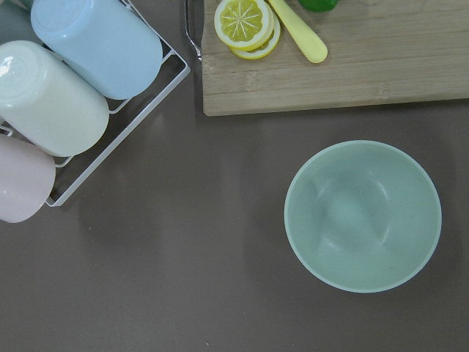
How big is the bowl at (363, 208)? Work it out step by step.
True span ≈ 13.7 cm
Edge pixels: (284, 216), (441, 216)
Span in the image = 441 − 284 = 157 px
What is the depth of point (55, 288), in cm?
40.5
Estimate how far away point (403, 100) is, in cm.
35.1
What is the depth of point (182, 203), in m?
0.388
